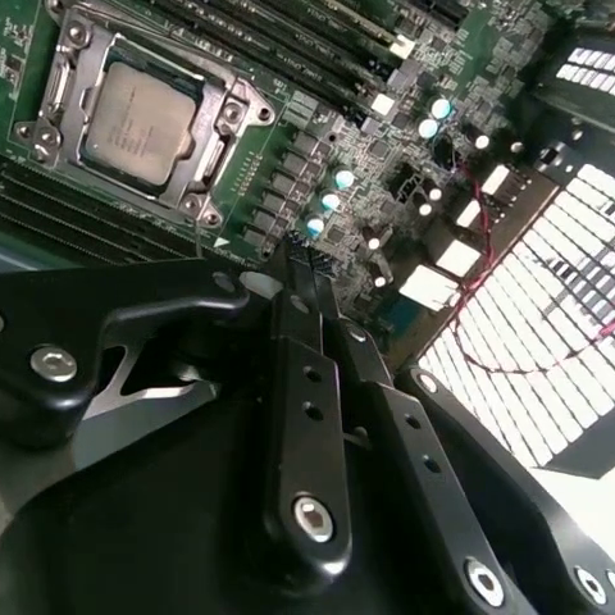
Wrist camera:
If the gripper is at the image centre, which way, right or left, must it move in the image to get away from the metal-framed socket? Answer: right
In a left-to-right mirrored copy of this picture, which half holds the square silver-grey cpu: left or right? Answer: right
